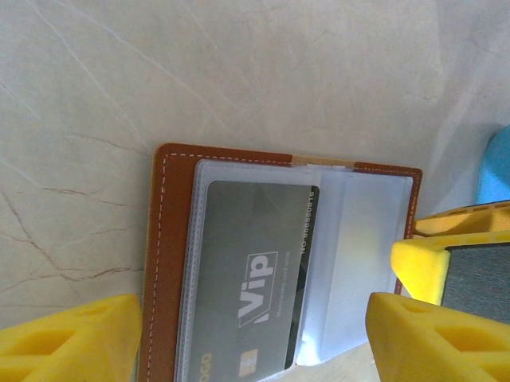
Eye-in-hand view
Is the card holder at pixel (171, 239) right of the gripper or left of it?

For the card holder at pixel (171, 239), it's left.

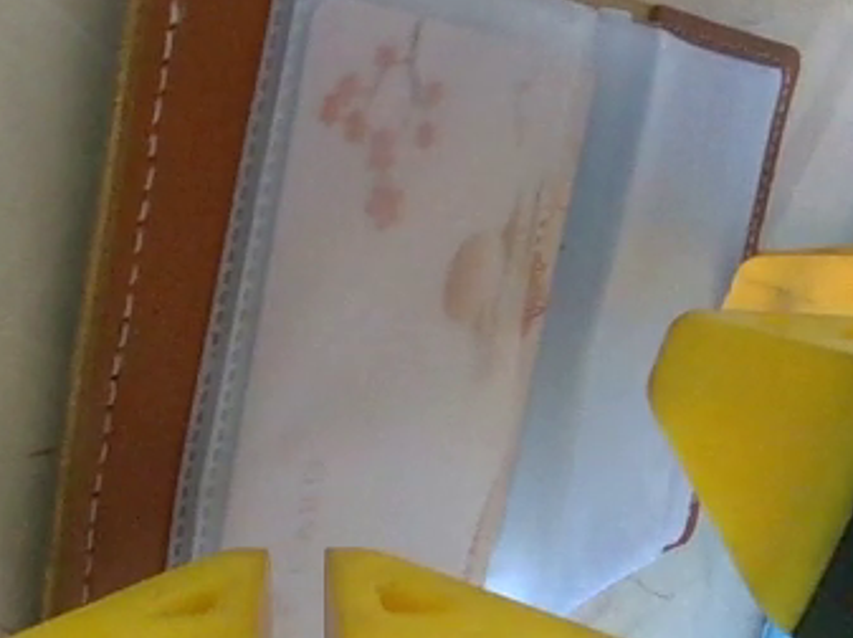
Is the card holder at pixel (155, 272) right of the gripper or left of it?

For the card holder at pixel (155, 272), it's left.

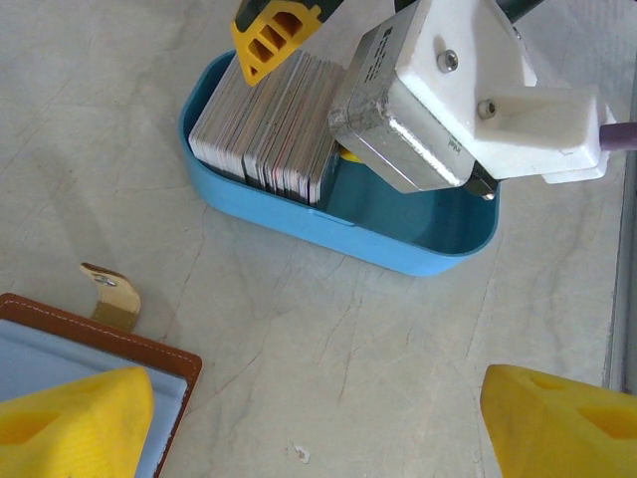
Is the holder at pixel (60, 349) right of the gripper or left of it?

For the holder at pixel (60, 349), it's left.

